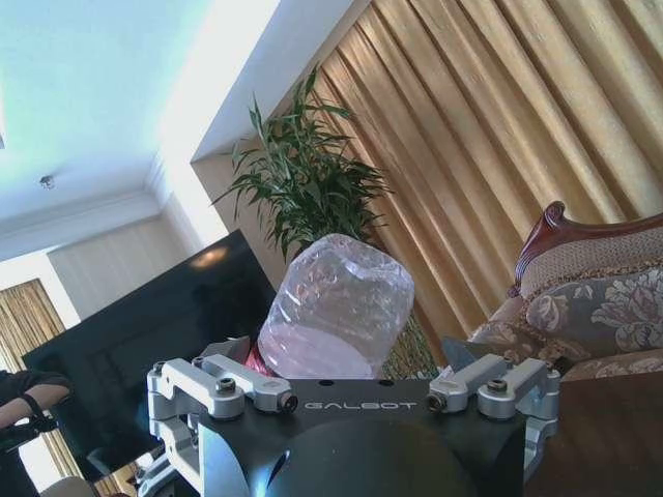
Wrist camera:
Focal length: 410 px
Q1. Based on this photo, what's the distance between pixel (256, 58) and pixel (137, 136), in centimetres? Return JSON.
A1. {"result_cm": 99.7}

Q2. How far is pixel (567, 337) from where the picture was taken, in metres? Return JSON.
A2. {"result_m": 1.373}

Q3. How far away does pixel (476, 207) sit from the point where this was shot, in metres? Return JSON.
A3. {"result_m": 2.367}

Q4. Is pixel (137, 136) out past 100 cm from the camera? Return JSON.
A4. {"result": true}

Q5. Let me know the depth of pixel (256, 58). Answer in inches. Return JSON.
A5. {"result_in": 83.0}

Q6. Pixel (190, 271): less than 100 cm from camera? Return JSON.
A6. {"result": false}

